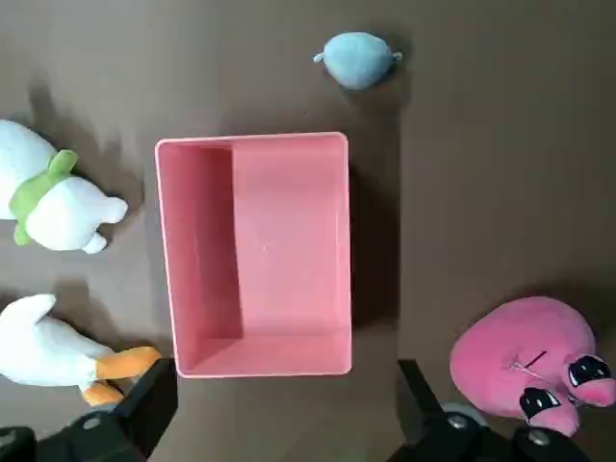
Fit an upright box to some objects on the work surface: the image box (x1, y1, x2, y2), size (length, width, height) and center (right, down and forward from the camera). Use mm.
- small blue plush toy: [314, 32, 402, 90], [85, 79, 62], [67, -233, 508] mm
- pink plastic box: [156, 133, 351, 377], [323, 247, 92], [-66, 32, 537] mm

